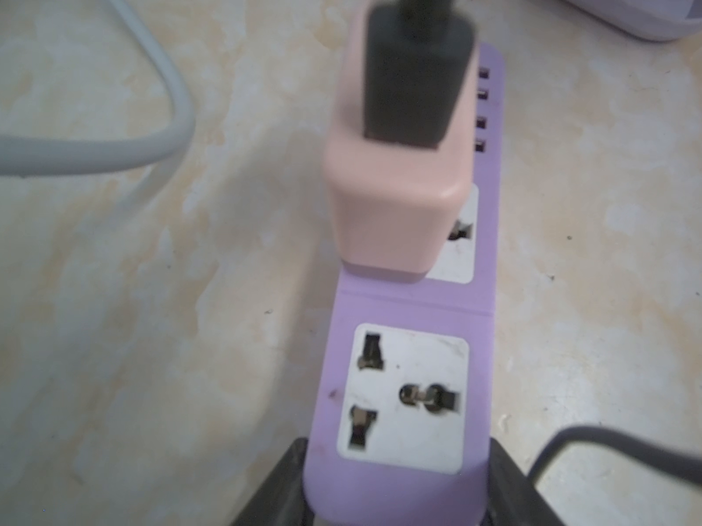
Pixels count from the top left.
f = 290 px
Q1. I'm trying to tell which is farther from the camera, the surface at (463,296) or the surface at (533,184).
[1] the surface at (533,184)
[2] the surface at (463,296)
A1. 1

Q2. Tell me how far it is between the surface at (463,296) and the surface at (87,332).
[1] 25.6 cm
[2] 12.8 cm
[3] 18.1 cm
A2. 2

Q3. camera to the surface at (71,335) distance pls
[1] 19.0 cm
[2] 11.2 cm
[3] 6.7 cm
A3. 2

Q4. Compute the depth of the surface at (174,267) in camera coordinates.
[1] 43.2 cm
[2] 11.8 cm
[3] 82.4 cm
[4] 22.6 cm
A4. 2

Q5. What depth would a depth sensor at the camera report for the surface at (77,470)?
[1] 10.0 cm
[2] 25.8 cm
[3] 16.1 cm
[4] 6.3 cm
A5. 1

